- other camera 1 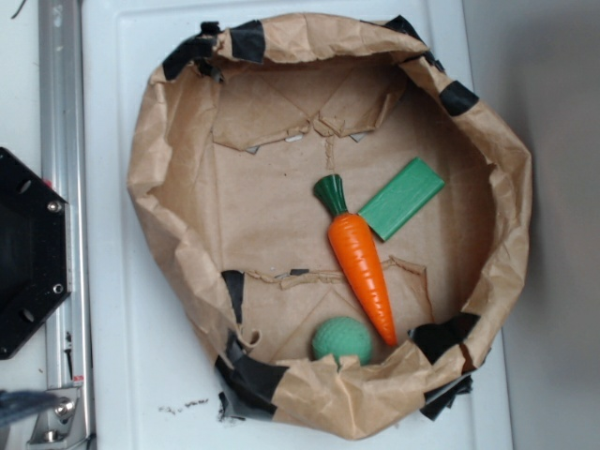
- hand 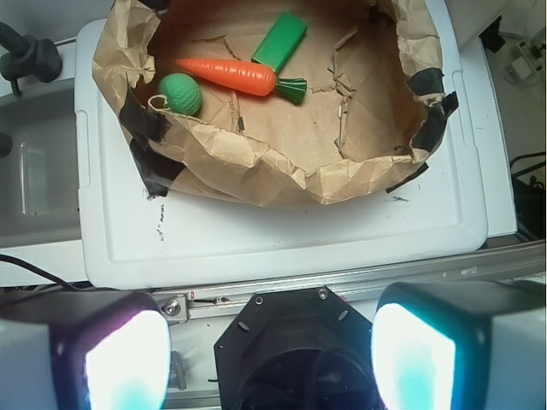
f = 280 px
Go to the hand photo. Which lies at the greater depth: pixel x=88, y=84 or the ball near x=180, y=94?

pixel x=88, y=84

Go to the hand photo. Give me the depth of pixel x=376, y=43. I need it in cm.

27.9

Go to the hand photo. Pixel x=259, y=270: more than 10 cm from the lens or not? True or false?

True.

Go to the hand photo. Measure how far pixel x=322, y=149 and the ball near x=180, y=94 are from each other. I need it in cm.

14.2

